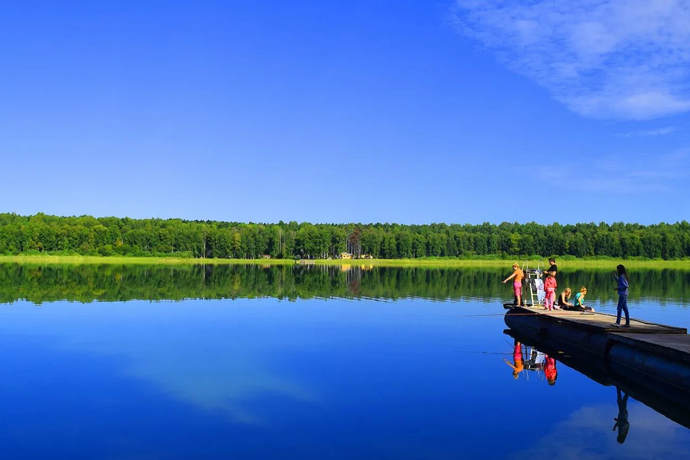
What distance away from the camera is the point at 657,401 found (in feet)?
57.9

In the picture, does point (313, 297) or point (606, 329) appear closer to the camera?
point (606, 329)

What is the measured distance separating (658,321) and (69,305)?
33.8m

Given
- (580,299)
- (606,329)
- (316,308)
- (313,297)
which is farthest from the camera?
(313,297)

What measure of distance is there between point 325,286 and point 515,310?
33.7m

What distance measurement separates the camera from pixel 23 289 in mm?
49644

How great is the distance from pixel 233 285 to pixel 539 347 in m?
40.0

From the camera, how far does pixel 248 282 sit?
229 ft

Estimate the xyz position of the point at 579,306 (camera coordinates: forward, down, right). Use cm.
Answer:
(3267, 389, 1188)

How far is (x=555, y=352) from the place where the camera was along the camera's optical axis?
1056 inches

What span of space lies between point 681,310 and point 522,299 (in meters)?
10.5

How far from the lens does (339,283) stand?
2740 inches

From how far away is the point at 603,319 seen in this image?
28.4 metres

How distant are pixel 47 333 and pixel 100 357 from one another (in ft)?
21.4

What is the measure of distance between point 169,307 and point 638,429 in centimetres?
3068

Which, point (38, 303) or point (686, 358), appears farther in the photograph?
point (38, 303)

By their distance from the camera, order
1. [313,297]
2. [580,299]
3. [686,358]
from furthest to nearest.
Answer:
[313,297] > [580,299] > [686,358]

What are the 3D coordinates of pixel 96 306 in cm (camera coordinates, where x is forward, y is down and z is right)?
(3882, 475, -1536)

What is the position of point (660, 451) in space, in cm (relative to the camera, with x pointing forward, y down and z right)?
(1282, 436, 621)

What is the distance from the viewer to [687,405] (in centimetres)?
1704

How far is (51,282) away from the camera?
194ft

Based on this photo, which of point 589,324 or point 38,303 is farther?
point 38,303

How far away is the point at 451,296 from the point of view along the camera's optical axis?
51.4 meters
